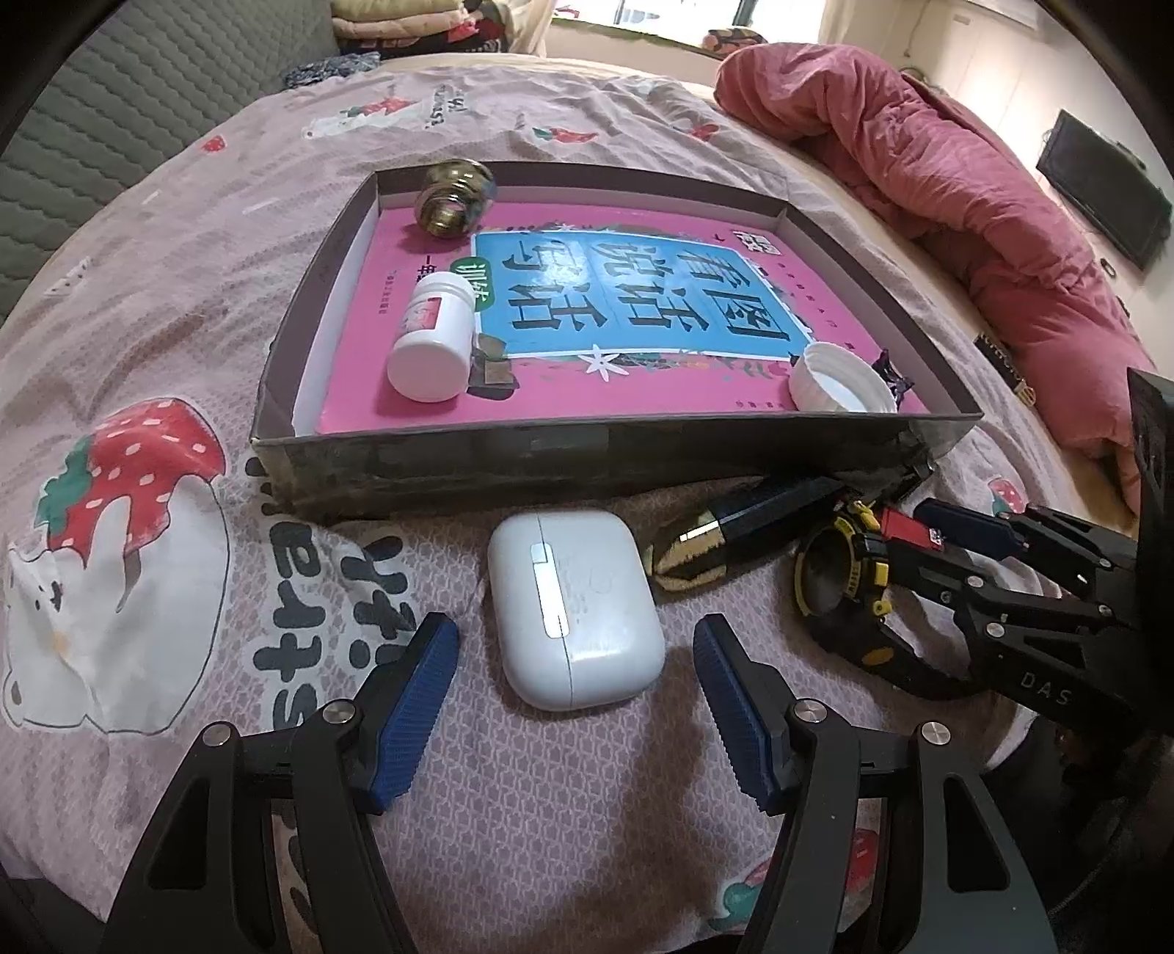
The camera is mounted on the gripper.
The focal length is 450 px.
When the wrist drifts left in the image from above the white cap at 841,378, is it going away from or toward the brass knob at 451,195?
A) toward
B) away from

A

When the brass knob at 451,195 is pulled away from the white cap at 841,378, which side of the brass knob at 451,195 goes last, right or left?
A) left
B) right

B

